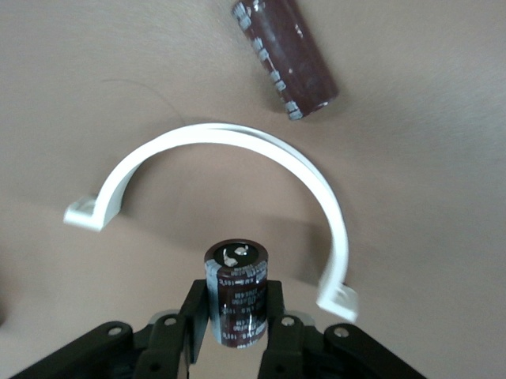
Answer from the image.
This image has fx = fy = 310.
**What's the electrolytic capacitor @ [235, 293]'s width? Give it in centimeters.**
2.8 cm

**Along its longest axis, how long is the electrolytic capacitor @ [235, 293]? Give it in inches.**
2.1 in

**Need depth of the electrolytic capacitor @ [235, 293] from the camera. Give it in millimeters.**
138 mm

